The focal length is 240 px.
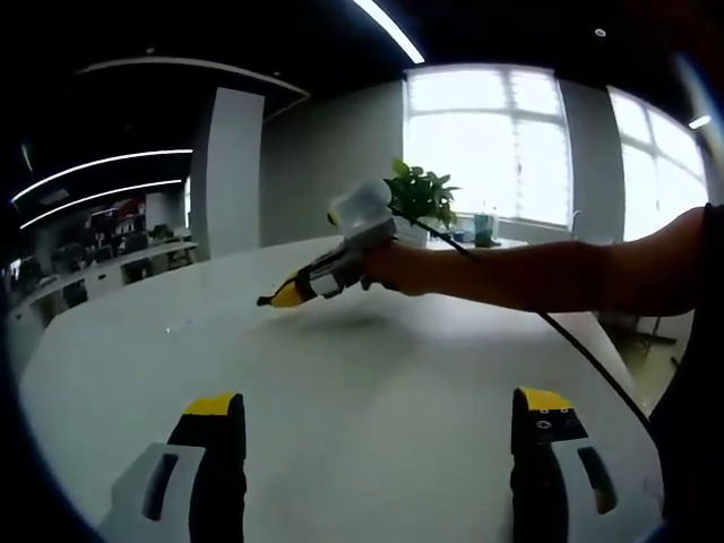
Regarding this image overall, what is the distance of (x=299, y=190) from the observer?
9.722ft

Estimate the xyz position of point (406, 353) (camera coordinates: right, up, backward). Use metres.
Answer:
(0.035, -0.073, -0.241)

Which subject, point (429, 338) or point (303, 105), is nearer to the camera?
point (429, 338)

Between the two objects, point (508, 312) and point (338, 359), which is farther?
point (508, 312)

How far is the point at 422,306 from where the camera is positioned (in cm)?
36.6

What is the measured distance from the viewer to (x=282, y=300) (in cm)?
28.9

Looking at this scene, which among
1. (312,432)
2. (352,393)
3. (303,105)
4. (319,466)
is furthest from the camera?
(303,105)

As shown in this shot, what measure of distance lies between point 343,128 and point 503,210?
207.0 centimetres

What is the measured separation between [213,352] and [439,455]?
0.253 meters

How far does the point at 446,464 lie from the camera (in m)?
0.109

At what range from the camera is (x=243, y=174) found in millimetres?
2255

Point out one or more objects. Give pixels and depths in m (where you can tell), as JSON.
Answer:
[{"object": "black cable", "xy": [580, 348]}, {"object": "green plant", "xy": [421, 192], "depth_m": 0.872}]

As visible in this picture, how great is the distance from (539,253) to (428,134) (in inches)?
98.78

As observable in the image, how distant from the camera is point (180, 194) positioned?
393.1 centimetres

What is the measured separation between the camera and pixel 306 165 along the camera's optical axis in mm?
2822

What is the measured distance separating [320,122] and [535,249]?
10.653 ft

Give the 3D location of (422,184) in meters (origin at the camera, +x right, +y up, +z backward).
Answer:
(0.199, 0.394, -0.889)

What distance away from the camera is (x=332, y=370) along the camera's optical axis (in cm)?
21.2
